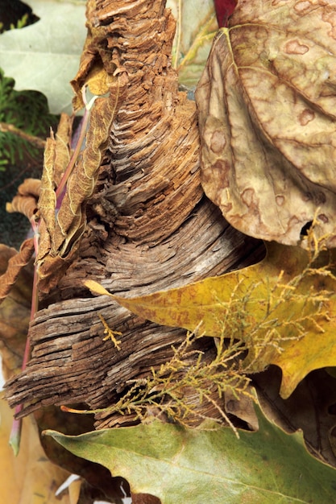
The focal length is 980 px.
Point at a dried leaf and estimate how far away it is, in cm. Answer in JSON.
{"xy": [76, 189], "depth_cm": 34.5}
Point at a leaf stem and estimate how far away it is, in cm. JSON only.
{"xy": [78, 146], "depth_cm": 36.9}
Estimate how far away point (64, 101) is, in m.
0.454
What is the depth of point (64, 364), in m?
0.354
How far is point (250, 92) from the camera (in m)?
0.343
